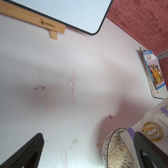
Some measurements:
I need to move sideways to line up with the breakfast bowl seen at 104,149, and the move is 1.5 inches to the right.
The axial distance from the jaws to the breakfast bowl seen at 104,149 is 3.0 inches.
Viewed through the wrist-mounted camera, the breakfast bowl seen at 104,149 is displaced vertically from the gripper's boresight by 6.0 inches down.
